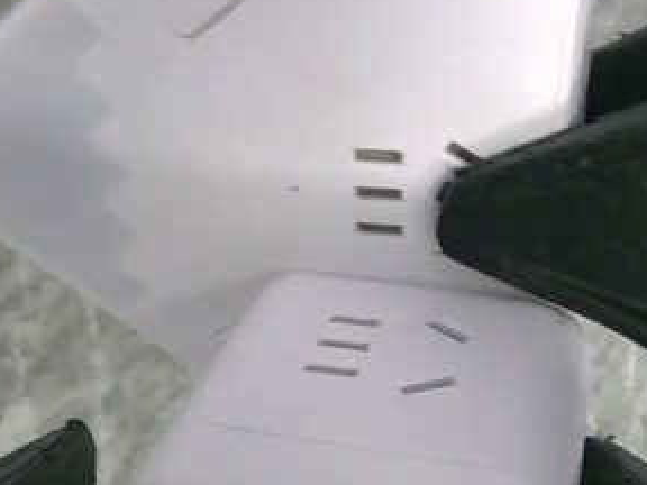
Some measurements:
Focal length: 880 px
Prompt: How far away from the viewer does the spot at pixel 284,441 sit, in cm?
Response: I'd estimate 11.2 cm.

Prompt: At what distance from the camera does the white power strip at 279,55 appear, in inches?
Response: About 5.1 in.

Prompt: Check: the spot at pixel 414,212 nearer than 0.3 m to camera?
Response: yes

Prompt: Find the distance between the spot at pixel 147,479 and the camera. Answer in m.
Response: Maybe 0.109 m.

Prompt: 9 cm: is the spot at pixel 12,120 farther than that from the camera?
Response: yes

